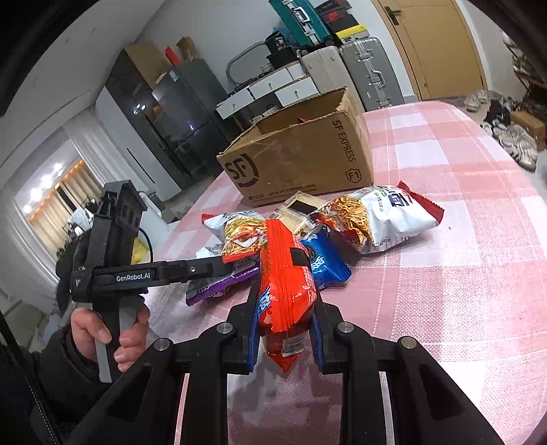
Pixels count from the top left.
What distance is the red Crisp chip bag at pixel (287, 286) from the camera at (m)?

About 0.095 m.

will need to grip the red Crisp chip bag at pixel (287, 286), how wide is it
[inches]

Best guess: 1.0 in.

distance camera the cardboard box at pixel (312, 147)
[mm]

I'd estimate 214 mm.

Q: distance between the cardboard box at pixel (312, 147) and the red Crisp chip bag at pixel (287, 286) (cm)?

Somewhere around 17.2 cm.

